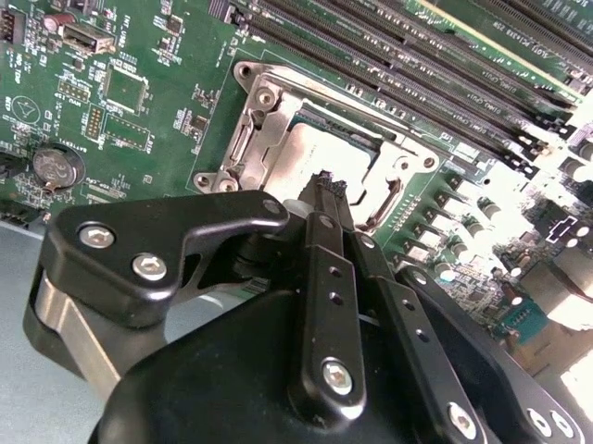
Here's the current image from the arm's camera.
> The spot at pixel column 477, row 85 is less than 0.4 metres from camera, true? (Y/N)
Y
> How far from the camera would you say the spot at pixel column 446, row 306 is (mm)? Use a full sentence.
Relative to the camera, the spot at pixel column 446, row 306 sits at a depth of 108 millimetres.
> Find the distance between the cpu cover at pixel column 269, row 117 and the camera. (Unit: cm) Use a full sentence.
The range from the camera to the cpu cover at pixel column 269, row 117 is 15.7 centimetres.
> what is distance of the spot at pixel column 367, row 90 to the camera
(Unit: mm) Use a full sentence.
In this image, the depth of the spot at pixel column 367, row 90 is roughly 156 millimetres.
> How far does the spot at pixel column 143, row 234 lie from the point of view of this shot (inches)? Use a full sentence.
In camera coordinates, the spot at pixel column 143, row 234 has a depth of 3.1 inches.
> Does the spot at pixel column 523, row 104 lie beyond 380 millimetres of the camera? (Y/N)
N
